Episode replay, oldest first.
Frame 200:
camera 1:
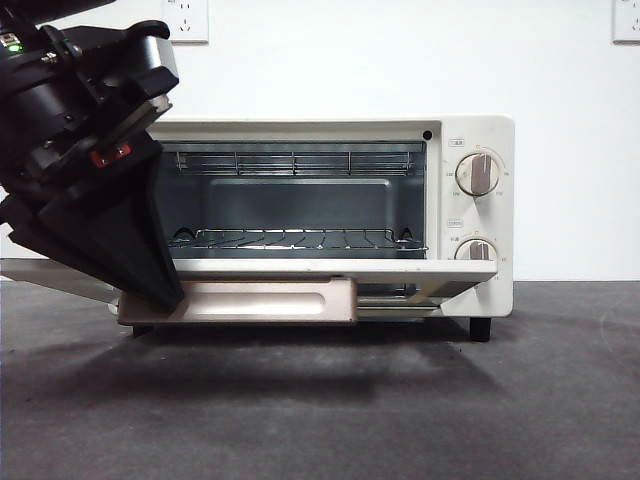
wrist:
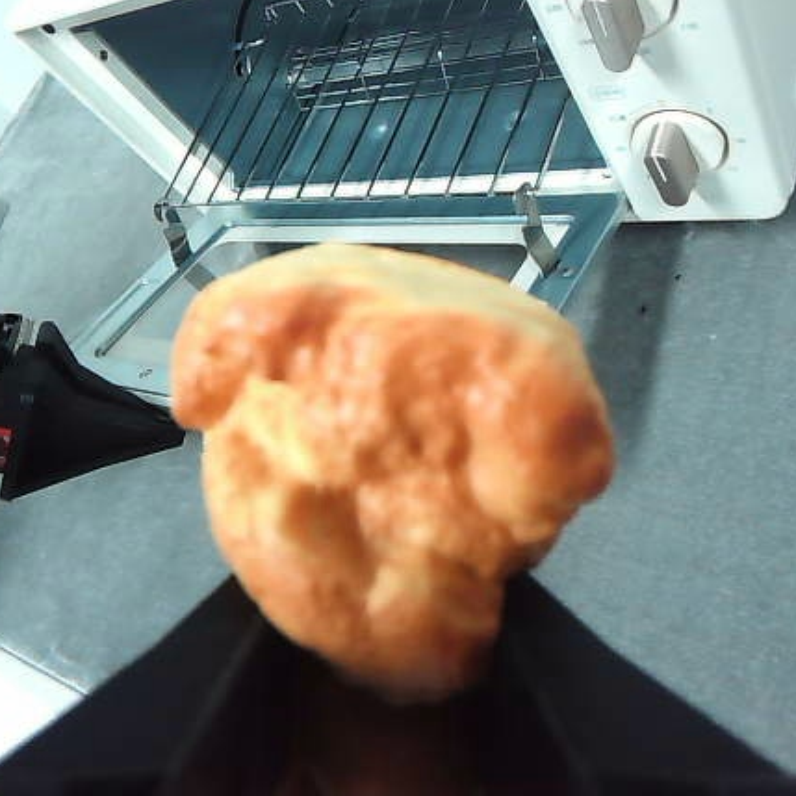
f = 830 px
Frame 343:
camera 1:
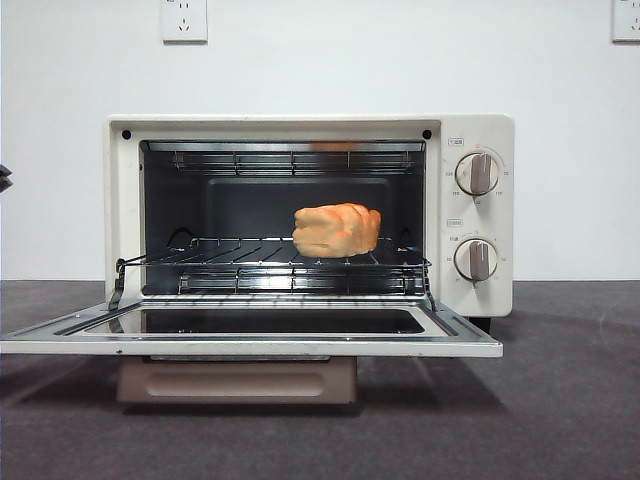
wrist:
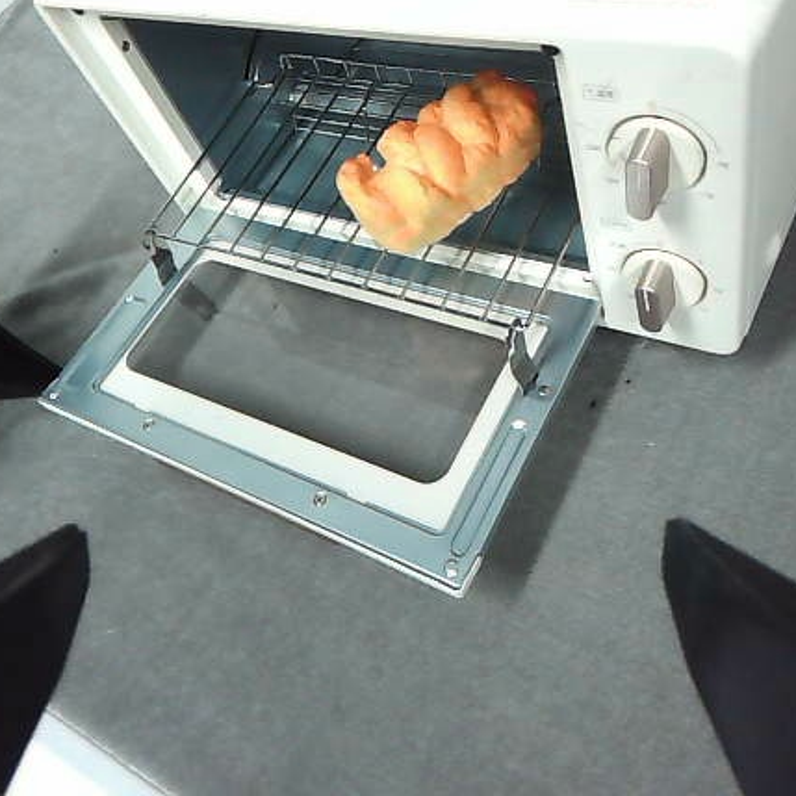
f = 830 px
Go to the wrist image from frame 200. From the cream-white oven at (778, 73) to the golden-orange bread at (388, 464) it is 296 mm.
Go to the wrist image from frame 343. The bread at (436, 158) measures 55 mm across.
